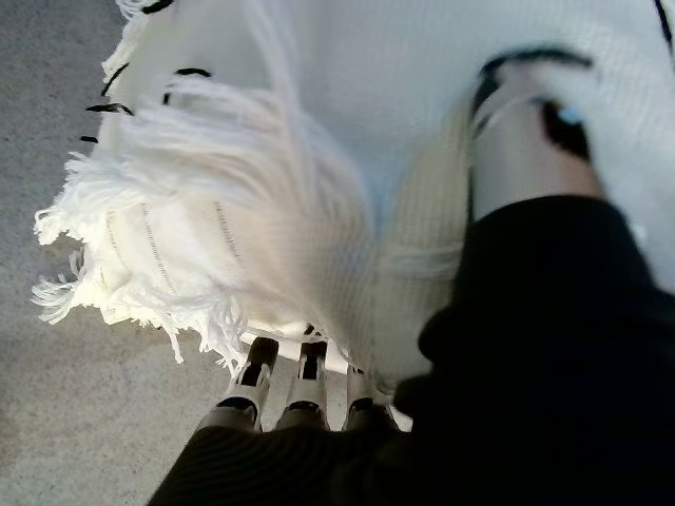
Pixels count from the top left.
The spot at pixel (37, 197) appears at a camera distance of 9.4 in.
